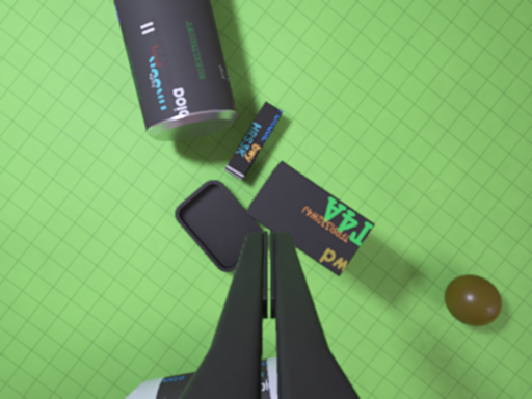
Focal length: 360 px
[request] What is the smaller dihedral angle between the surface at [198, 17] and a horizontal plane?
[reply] Roughly 46°.
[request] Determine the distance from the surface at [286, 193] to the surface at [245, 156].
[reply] Roughly 0.09 m.
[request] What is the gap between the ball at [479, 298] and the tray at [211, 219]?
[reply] Roughly 0.15 m.
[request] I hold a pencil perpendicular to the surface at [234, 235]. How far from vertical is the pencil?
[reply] Roughly 0°.
